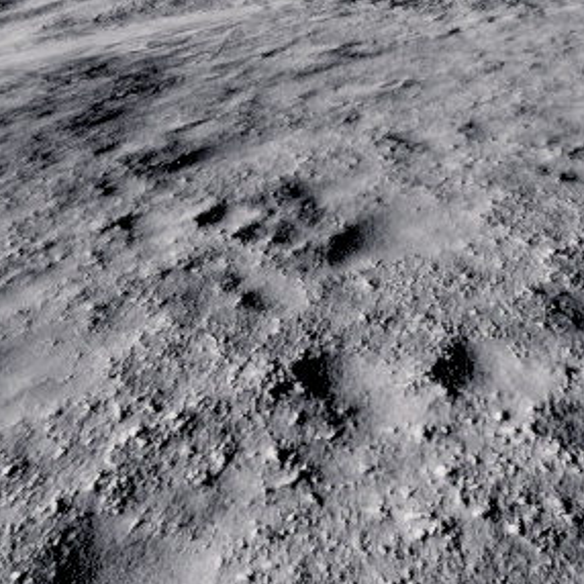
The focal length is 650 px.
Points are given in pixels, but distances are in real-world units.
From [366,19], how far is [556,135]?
46.0ft

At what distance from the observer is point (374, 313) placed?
559cm

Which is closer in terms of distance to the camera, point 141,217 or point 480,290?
point 480,290

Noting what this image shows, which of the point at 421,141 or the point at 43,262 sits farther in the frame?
the point at 421,141

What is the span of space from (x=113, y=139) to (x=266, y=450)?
8856mm

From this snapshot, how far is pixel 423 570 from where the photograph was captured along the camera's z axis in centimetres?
331

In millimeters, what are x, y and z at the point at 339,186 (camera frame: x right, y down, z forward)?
(560, -1258, 8313)

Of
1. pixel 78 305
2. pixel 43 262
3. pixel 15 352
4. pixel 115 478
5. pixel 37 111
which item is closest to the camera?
pixel 115 478

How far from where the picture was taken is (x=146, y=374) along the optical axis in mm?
5101

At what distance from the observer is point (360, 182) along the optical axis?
836 centimetres

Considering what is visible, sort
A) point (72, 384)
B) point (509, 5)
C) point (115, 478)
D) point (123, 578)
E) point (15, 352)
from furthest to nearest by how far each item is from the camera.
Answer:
point (509, 5) → point (15, 352) → point (72, 384) → point (115, 478) → point (123, 578)

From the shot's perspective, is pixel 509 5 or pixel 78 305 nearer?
pixel 78 305

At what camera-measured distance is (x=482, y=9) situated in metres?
20.1

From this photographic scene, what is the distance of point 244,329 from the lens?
556 centimetres

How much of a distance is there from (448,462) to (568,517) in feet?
2.35

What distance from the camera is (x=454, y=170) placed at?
330 inches

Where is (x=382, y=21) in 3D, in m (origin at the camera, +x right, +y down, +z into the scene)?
(2.59, -7.90, 20.58)

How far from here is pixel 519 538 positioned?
345cm

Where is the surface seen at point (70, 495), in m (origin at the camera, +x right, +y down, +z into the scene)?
(-1.43, 1.31, 3.98)

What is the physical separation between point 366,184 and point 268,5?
2993 cm

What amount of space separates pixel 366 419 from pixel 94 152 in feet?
27.4

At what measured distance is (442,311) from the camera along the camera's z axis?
5524 millimetres

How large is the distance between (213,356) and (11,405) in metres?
1.63
